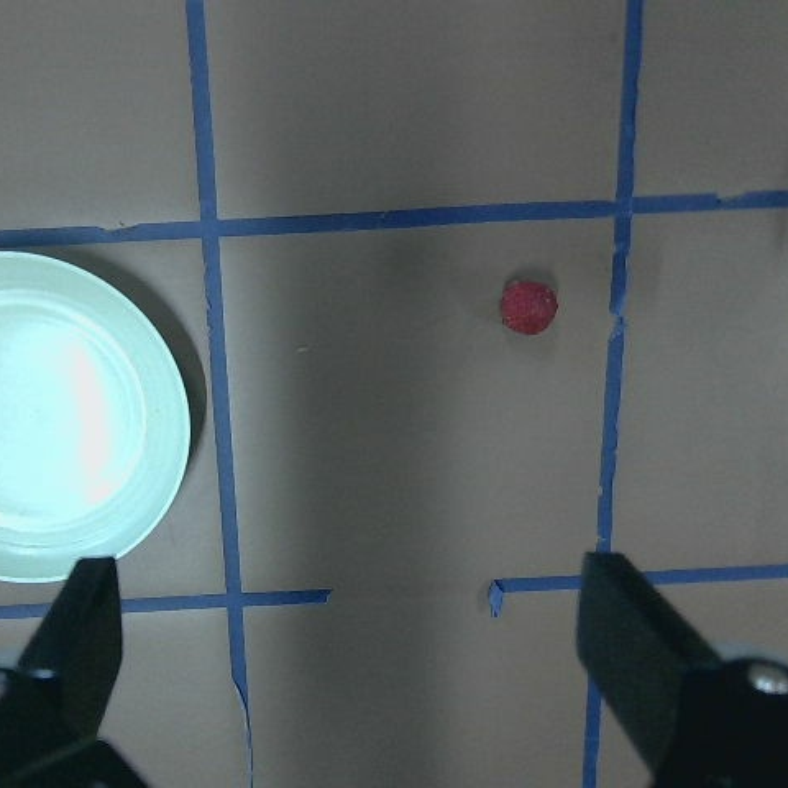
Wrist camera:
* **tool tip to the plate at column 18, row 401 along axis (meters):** 0.300
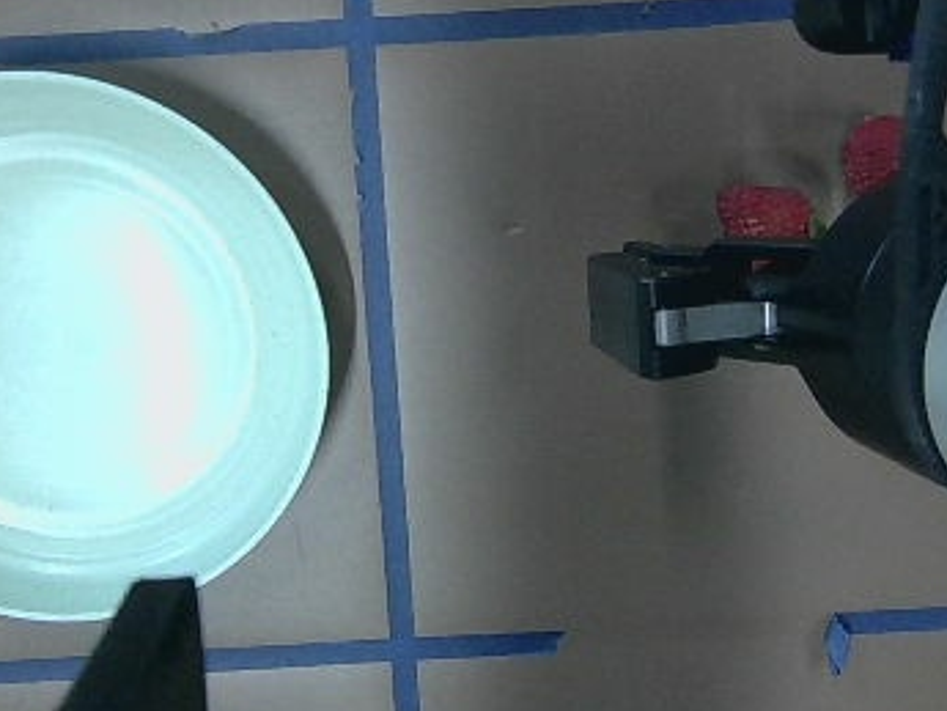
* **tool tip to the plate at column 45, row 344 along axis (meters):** 0.303
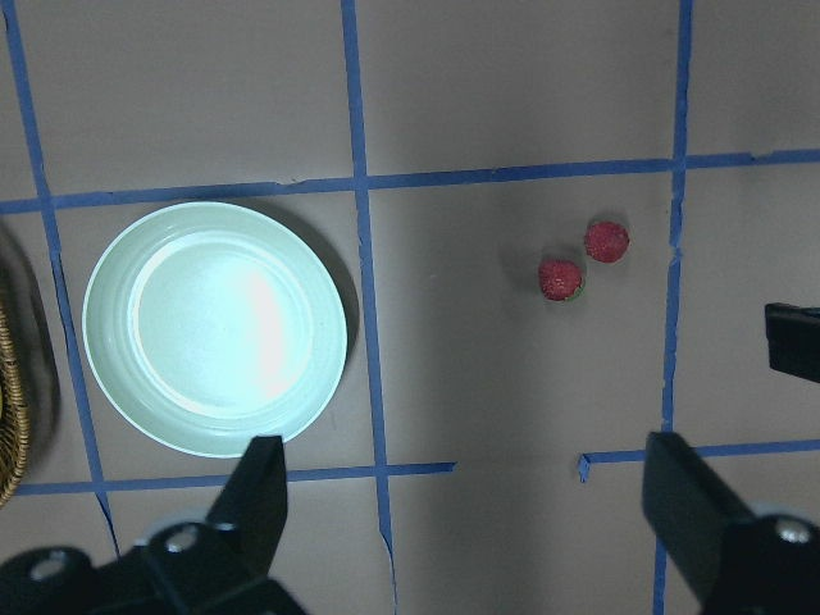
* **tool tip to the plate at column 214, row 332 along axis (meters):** 0.305
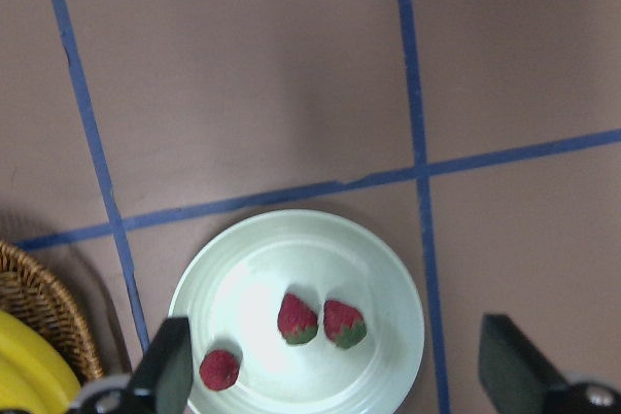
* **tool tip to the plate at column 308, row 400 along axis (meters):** 0.208
